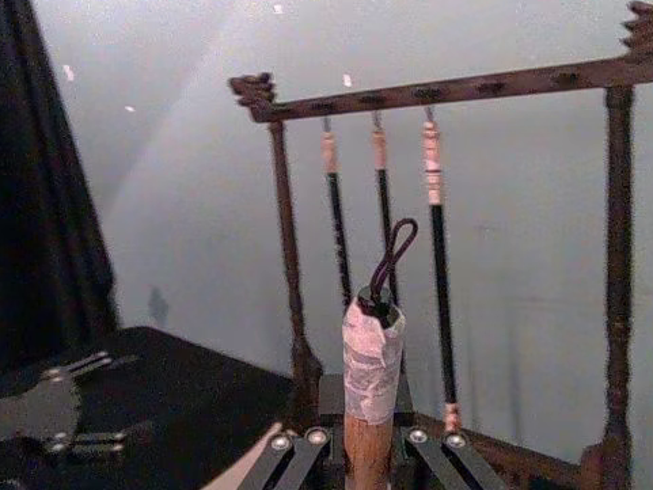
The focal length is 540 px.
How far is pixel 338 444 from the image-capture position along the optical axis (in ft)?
0.458

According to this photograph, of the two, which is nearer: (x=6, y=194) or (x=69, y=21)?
(x=69, y=21)

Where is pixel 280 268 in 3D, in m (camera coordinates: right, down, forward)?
(-0.057, 0.028, 0.669)

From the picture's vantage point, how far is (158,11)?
27.13 inches

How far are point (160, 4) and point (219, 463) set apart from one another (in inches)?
21.99

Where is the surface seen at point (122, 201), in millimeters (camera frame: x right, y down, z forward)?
(-342, -74, 904)

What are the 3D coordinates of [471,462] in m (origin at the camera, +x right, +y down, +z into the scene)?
(0.035, 0.052, 0.128)

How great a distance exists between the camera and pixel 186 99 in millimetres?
701

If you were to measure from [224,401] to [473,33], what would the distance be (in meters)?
0.511

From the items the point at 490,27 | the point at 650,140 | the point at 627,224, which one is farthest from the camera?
the point at 490,27

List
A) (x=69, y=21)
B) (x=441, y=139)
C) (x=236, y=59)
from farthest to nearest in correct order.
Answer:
(x=69, y=21), (x=236, y=59), (x=441, y=139)

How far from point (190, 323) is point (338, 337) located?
33.0cm

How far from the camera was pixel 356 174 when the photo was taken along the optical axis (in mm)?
543

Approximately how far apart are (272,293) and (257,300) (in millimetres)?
36

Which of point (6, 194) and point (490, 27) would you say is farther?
point (6, 194)

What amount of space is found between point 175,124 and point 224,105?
11.6cm

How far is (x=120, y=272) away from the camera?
0.989 m

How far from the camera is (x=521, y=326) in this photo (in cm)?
46.3

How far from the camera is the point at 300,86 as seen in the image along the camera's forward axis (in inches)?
21.96

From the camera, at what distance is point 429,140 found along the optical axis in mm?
318

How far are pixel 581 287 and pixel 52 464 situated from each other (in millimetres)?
431

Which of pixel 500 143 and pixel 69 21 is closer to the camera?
pixel 500 143

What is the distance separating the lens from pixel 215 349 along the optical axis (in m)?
0.831
